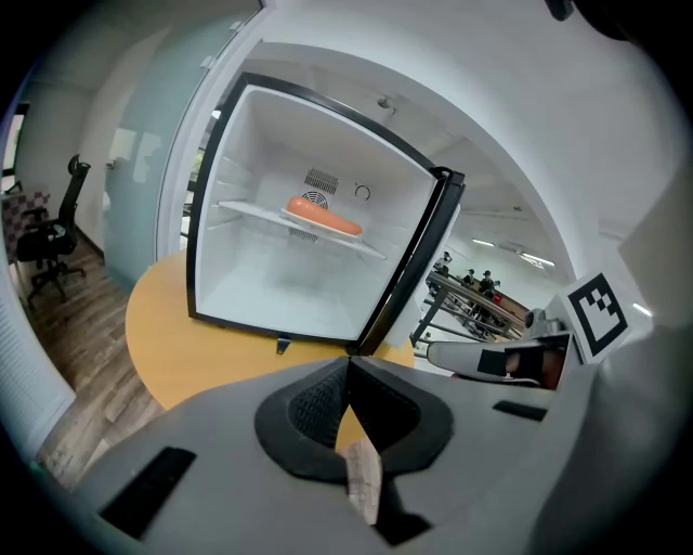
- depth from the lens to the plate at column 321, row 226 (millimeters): 301
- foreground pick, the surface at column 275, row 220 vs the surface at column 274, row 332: surface at column 275, row 220
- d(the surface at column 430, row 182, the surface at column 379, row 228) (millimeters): 174
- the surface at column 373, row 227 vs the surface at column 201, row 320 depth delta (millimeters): 188
